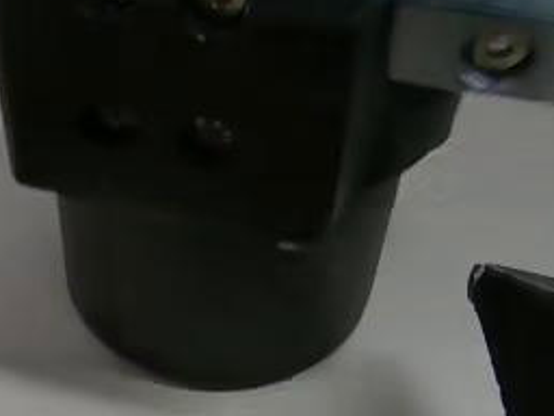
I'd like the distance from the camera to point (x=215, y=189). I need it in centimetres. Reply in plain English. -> The depth is 8.1cm.
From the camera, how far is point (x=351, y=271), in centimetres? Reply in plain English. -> 11.0cm, roughly.
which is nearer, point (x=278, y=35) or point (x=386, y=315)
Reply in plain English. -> Point (x=278, y=35) is the nearer one.
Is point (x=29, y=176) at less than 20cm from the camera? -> Yes
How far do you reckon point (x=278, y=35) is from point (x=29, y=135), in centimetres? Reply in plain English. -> Best guess: 2.7cm.
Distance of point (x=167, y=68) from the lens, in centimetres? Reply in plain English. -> Approximately 7.4cm.
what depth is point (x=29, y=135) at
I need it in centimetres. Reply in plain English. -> I'd say 8.2cm.
